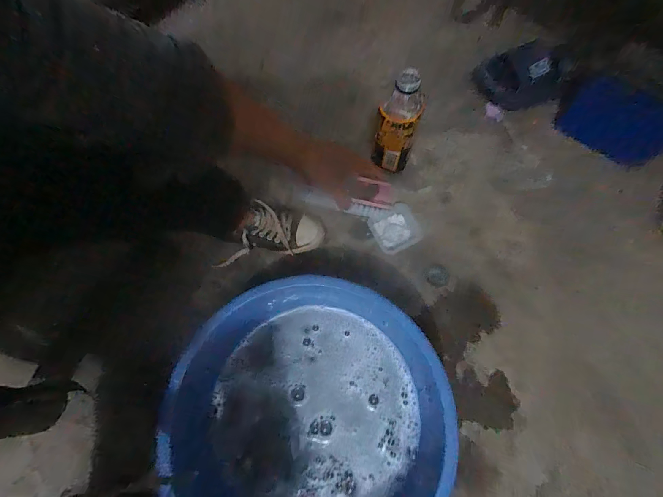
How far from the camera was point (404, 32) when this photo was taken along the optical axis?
76.0 cm

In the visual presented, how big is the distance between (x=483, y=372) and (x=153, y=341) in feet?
1.967

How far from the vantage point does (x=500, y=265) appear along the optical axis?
643 mm

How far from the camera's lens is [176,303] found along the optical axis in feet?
2.100

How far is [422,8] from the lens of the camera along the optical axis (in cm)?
70.0

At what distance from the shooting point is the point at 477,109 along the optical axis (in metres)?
0.775

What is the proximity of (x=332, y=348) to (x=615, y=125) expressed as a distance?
723 mm

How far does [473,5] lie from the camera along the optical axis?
661 millimetres

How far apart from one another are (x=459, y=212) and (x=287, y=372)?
45.5cm

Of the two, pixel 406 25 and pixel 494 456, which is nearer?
pixel 494 456

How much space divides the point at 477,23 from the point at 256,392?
2.722ft

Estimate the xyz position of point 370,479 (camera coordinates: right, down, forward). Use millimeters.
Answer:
(58, 341, 492)

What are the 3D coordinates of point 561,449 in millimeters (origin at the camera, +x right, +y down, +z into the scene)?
(369, 323, 534)

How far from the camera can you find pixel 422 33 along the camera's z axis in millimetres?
746

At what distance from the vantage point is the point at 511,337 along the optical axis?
586 millimetres

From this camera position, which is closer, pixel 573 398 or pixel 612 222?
pixel 573 398

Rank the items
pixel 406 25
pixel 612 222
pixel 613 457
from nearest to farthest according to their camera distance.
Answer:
1. pixel 613 457
2. pixel 612 222
3. pixel 406 25

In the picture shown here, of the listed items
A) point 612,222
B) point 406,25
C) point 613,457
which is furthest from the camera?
point 406,25

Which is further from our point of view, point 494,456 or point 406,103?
point 406,103

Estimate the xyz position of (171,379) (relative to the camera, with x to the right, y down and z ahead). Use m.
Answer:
(-0.220, 0.180, 0.458)

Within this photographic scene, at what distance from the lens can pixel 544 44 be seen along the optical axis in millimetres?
659

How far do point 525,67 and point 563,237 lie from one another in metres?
0.362

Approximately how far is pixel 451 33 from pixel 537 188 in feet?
1.250
